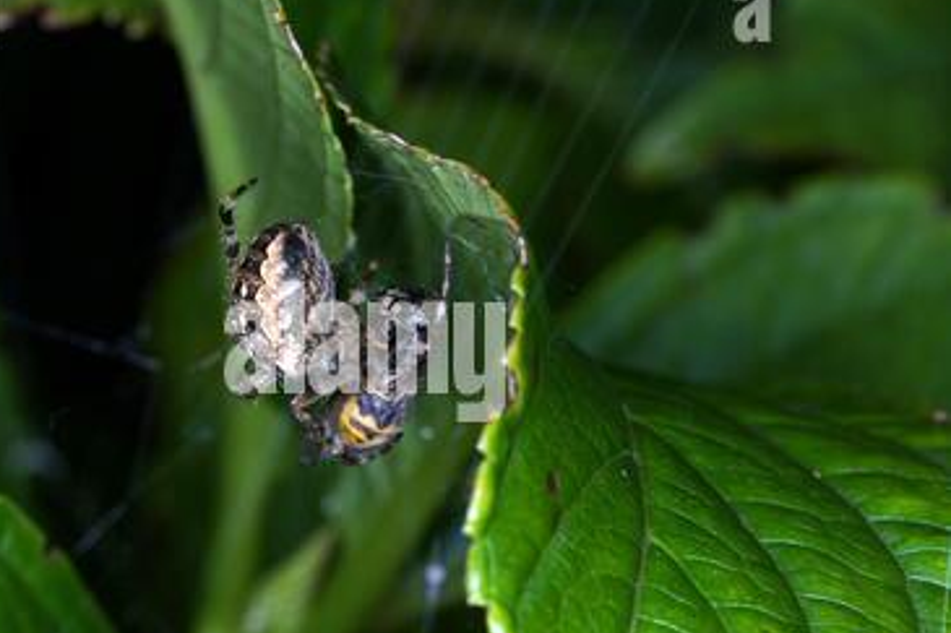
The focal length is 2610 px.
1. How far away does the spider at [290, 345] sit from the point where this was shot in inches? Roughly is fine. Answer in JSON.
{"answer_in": 8}
